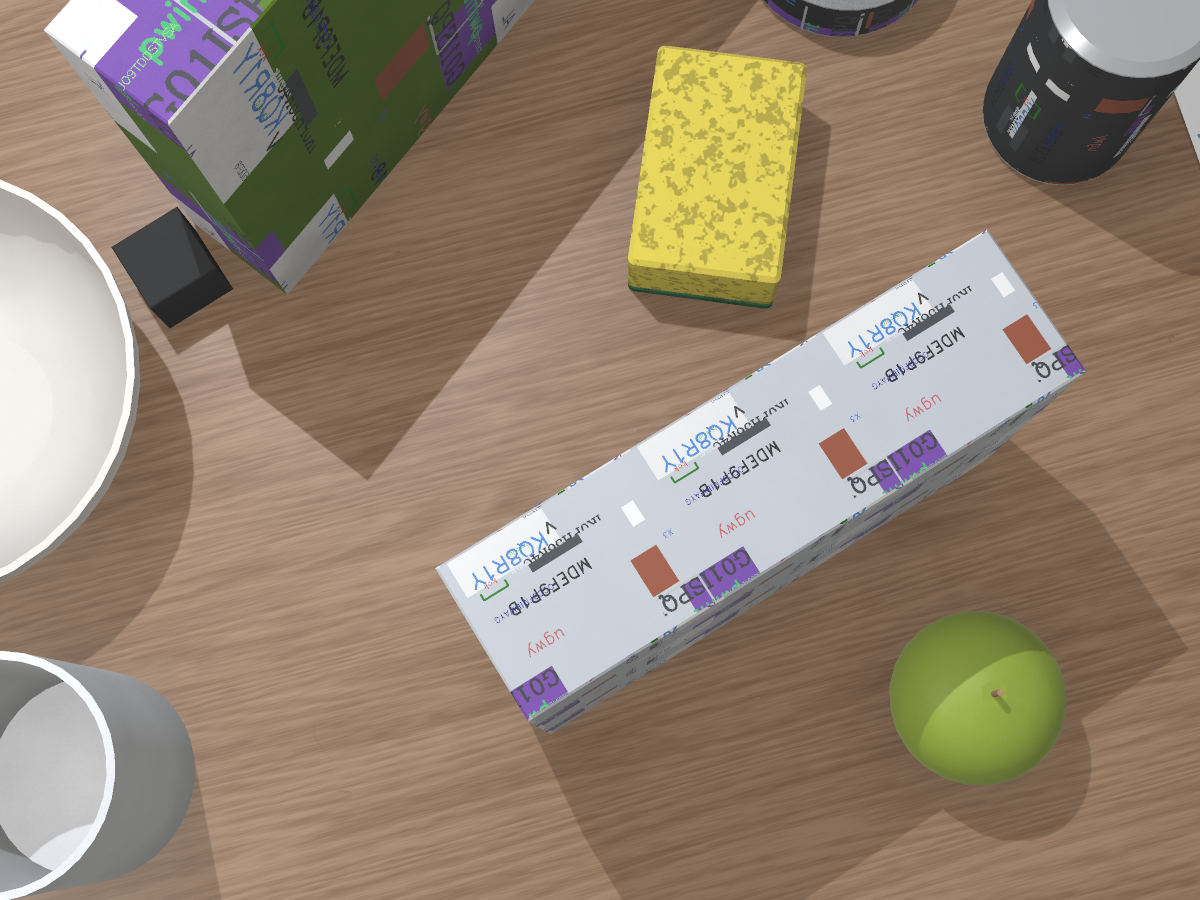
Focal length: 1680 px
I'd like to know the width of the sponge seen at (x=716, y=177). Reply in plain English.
Close to 6.2 centimetres.

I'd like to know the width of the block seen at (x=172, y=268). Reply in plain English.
Close to 3.2 centimetres.

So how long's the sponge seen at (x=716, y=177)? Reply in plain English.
It's about 10.2 centimetres long.

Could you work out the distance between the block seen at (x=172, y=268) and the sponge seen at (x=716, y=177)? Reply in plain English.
approx 22.8 centimetres

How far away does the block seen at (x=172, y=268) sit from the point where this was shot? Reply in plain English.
I'd estimate 69.3 centimetres.

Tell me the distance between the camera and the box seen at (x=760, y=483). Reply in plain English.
Around 54.0 centimetres.

